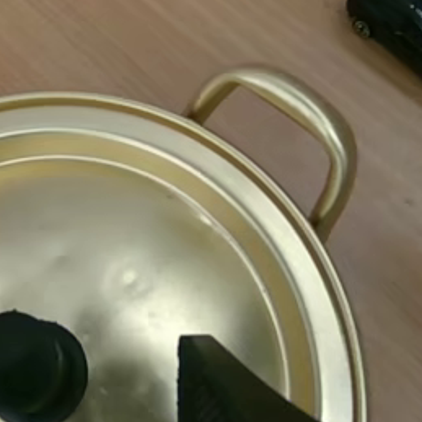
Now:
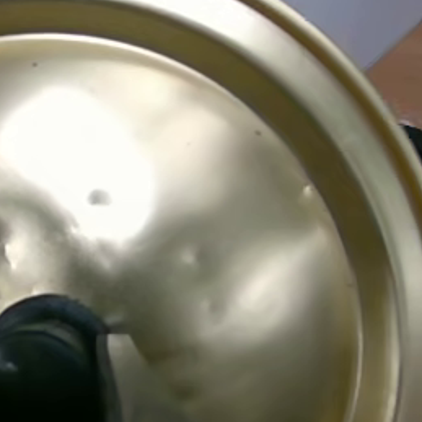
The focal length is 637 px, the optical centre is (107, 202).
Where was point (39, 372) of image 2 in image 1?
moved
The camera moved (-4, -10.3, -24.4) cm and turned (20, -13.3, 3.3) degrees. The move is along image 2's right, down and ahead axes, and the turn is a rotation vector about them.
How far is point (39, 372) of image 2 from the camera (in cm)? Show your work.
Match in image 1: it moved, so can't triangulate
Estimated depth ≈ 10.9 cm
